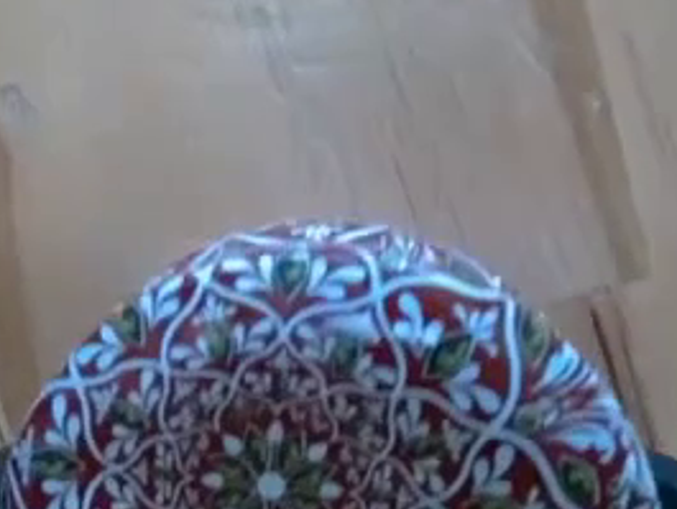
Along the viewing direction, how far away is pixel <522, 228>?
0.109 m
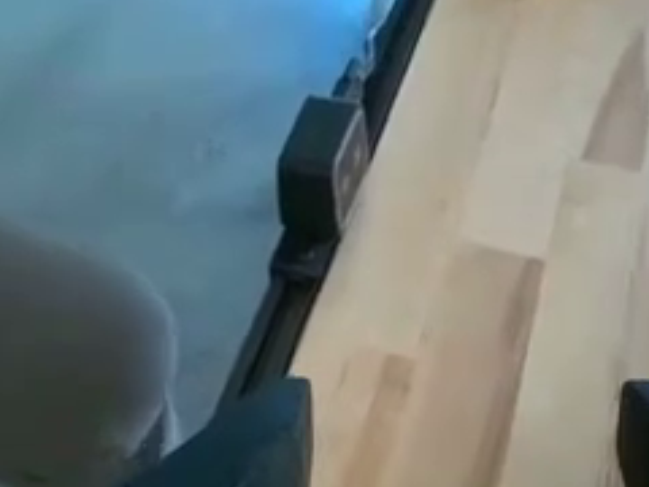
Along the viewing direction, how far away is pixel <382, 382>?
0.366 m
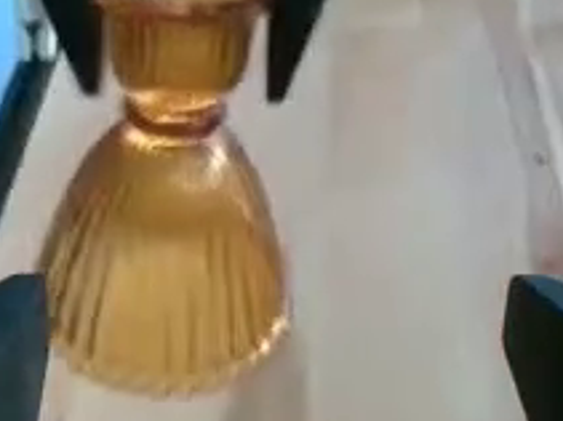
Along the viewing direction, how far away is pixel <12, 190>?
0.374 m
